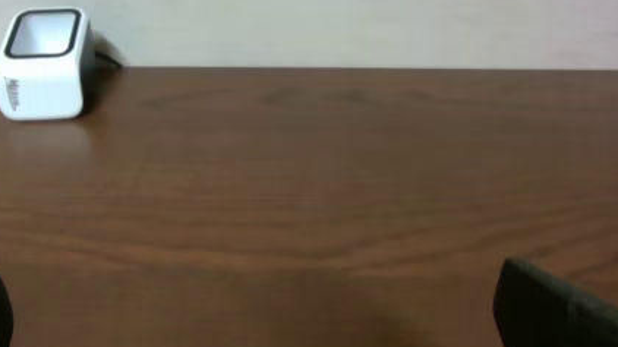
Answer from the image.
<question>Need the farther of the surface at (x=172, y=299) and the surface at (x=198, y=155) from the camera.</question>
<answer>surface at (x=198, y=155)</answer>
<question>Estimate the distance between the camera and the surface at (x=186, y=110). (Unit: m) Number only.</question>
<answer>0.493</answer>
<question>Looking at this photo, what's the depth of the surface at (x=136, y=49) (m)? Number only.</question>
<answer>0.566</answer>
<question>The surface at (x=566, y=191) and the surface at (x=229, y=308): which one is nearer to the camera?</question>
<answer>surface at (x=229, y=308)</answer>
